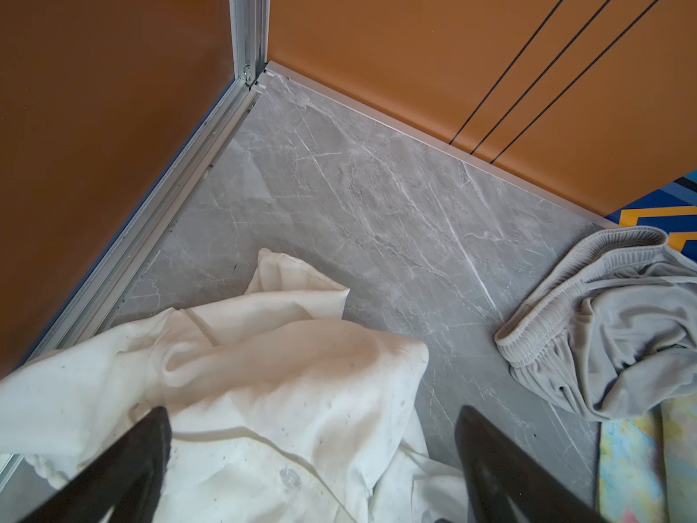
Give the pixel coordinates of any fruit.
Not in this picture.
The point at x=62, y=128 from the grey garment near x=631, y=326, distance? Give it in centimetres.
60.9
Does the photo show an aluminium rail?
Yes.
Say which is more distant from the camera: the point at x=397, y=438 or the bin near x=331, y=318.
Not in frame.
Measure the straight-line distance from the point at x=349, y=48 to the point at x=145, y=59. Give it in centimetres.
26.6
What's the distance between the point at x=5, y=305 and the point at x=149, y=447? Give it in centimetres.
26.9
